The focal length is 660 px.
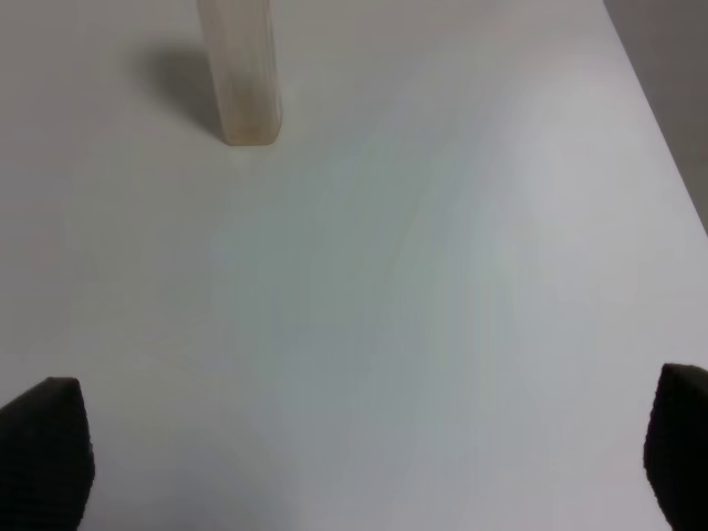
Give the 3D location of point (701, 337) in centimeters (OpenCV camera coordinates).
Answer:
(21.4, 4.2, 41.2)

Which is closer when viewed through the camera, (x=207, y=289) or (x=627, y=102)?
(x=207, y=289)

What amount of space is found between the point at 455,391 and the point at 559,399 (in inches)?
2.33

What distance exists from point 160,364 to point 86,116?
230mm

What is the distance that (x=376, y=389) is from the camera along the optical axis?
381 mm

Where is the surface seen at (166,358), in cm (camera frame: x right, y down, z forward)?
(-10.7, 5.2, 38.8)

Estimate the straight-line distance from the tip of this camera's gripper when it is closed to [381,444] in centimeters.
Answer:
25.0

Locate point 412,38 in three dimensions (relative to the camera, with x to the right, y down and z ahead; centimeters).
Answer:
(5.3, -20.5, 59.3)

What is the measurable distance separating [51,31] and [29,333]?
30.8 centimetres

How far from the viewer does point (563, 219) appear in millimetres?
467

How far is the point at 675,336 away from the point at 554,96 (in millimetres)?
232

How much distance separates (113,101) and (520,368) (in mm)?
365

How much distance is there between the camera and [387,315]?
1.353ft

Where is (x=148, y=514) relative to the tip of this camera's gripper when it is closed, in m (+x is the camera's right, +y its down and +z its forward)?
(-0.105, 0.091, 0.215)

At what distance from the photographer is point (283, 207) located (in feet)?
1.52

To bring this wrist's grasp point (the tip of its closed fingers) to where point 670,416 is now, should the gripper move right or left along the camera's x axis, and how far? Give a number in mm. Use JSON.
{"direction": "right", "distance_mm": 46}

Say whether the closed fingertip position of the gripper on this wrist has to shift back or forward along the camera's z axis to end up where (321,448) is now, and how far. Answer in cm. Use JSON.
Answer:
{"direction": "forward", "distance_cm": 23.9}

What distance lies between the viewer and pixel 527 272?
0.44 metres

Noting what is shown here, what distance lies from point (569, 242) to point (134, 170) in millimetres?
308

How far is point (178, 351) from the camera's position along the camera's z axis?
391 millimetres

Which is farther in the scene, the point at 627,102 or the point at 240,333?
the point at 627,102

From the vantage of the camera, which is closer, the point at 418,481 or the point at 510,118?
the point at 418,481

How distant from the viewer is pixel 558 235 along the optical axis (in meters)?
0.46

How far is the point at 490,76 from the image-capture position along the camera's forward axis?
563mm

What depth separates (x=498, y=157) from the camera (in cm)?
50.3
